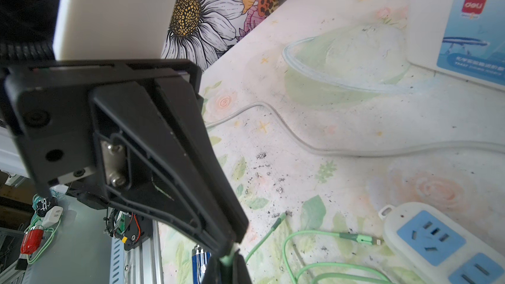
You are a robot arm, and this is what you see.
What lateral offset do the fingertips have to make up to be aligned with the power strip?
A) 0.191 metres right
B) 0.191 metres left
A) 0.191 metres right
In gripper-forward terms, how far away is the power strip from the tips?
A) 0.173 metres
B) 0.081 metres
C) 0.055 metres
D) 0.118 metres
C) 0.055 metres
